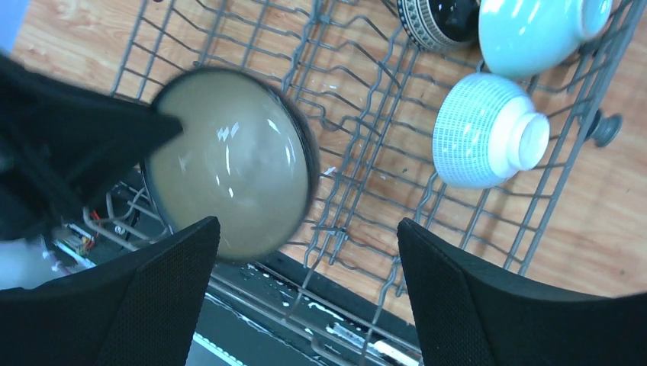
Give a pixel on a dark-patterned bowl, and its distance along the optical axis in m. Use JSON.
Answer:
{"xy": [439, 19], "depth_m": 0.294}

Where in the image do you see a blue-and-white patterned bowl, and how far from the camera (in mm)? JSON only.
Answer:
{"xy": [488, 130], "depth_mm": 267}

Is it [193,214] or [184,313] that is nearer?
[184,313]

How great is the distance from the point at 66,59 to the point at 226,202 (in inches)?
19.05

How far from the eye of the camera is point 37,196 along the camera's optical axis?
0.16 meters

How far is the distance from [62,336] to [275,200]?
0.14 meters

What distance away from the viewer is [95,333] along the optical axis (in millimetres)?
69

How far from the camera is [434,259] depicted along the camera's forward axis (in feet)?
0.33

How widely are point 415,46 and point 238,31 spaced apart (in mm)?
227

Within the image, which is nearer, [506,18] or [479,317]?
[479,317]

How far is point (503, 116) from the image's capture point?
26.5 centimetres

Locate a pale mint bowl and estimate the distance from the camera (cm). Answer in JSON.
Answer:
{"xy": [534, 30], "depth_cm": 26.7}

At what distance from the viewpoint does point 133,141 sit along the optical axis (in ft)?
0.65

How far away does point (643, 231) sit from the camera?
32.2 cm

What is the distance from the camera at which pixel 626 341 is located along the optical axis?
4.3cm

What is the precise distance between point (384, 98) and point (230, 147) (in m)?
0.23

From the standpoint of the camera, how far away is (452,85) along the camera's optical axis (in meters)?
0.37

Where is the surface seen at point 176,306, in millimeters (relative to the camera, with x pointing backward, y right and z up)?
(-106, -47, -41)

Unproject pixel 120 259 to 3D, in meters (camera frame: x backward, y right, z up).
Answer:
(-0.094, -0.058, -0.023)

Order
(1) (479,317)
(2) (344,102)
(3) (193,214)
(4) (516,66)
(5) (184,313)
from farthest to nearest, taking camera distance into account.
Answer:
(2) (344,102)
(4) (516,66)
(3) (193,214)
(5) (184,313)
(1) (479,317)
